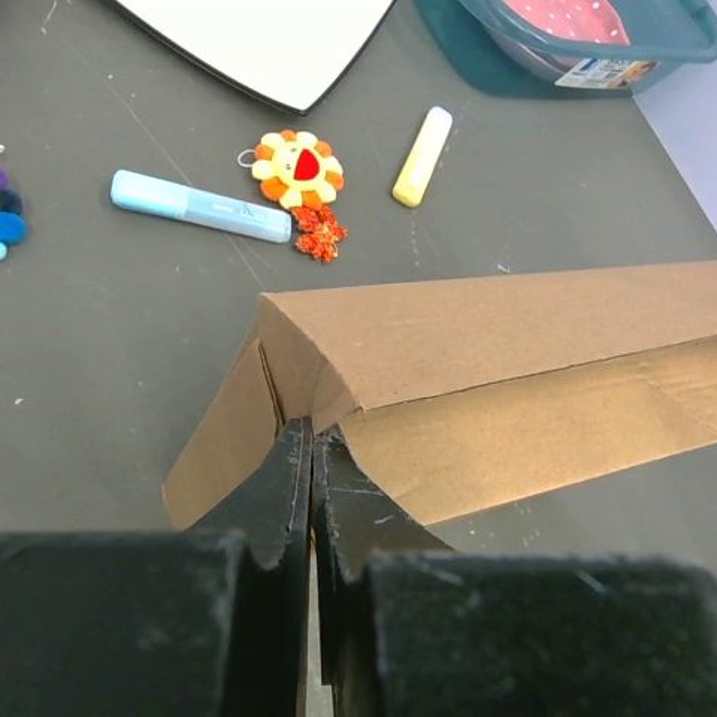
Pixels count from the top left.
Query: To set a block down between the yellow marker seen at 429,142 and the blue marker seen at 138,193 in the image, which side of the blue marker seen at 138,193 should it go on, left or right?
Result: right
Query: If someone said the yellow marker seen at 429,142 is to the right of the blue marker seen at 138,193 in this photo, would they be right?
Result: yes
